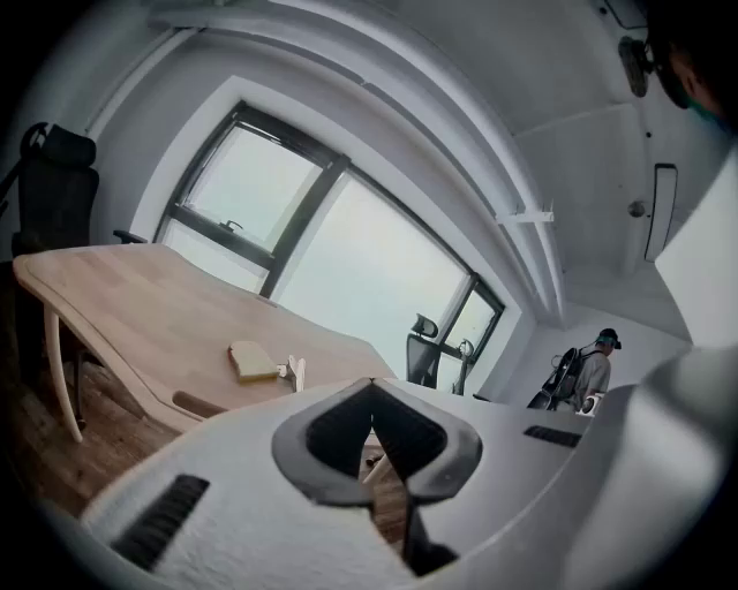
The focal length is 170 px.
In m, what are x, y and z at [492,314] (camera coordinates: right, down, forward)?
(1.707, 0.280, 2.105)

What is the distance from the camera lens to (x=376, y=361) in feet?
2.84

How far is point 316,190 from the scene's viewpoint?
1024 mm

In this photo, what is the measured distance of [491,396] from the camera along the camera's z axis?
2.15m

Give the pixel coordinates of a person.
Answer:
(594, 370)

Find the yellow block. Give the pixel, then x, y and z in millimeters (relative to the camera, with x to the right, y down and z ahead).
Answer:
(251, 360), at (-291, 165, 369)

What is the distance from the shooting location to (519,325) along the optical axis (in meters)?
1.91

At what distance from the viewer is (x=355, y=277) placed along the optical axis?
1353mm

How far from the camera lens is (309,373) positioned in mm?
485

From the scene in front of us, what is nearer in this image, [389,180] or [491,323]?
[389,180]

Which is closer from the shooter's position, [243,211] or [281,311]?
[281,311]

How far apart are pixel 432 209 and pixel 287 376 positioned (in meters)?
1.28

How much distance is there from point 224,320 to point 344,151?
121.1cm

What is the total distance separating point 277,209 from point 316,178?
0.35 meters

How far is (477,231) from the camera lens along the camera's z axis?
1.25m

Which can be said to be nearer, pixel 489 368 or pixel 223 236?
pixel 223 236

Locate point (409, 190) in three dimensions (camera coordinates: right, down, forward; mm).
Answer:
(277, -708, 1074)

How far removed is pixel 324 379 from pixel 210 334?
35.4cm

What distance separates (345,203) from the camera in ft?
3.93
